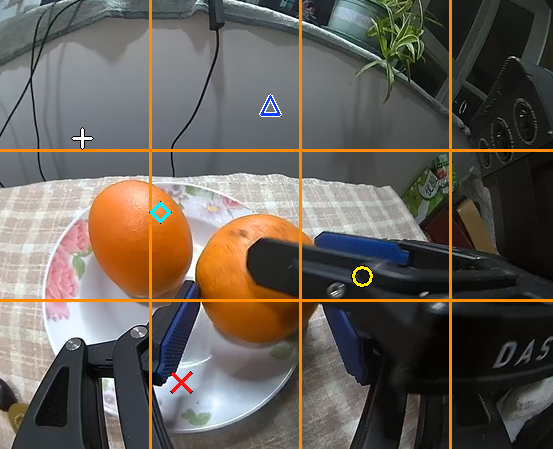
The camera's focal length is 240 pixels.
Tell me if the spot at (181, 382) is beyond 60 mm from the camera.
yes

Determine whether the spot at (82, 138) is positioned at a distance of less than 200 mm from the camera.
no

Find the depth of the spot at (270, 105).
370 mm

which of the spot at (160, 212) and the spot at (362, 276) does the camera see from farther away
the spot at (160, 212)

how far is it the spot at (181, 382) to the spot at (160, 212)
103 mm

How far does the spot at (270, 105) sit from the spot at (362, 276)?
376 mm

